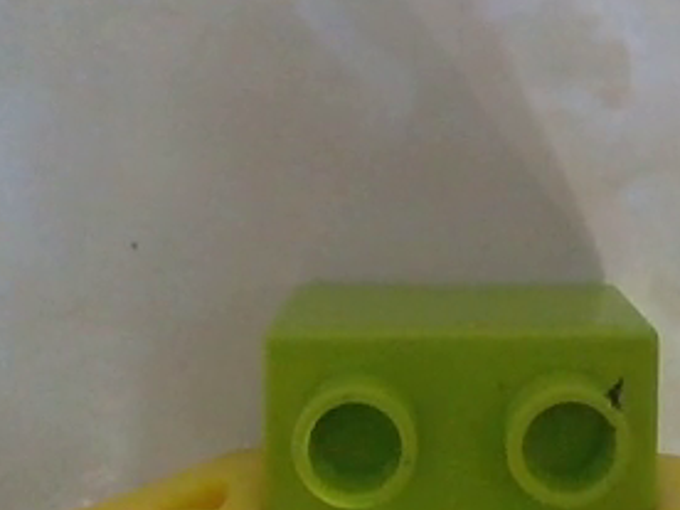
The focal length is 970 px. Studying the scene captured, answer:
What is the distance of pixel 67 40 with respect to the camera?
0.311 ft

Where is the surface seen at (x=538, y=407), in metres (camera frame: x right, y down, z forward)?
(0.015, 0.011, 0.073)

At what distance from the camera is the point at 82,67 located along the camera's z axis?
9.5cm

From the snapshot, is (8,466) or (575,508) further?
(8,466)

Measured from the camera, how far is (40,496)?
103 mm

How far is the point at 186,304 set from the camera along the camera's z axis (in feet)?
0.322

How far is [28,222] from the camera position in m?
0.098

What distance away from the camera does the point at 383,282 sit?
96 mm

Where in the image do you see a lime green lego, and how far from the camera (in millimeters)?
(461, 476), 77 millimeters

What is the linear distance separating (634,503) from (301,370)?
28 mm

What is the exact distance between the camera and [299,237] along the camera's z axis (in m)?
0.096

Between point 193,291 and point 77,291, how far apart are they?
0.011 metres

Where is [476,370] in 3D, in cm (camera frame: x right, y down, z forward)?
(1.1, 0.9, 7.5)

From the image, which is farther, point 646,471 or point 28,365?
point 28,365

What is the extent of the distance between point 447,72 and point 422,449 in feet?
0.119

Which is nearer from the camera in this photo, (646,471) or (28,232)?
(646,471)

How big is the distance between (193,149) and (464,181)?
26mm

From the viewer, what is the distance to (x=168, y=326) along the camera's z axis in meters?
0.099
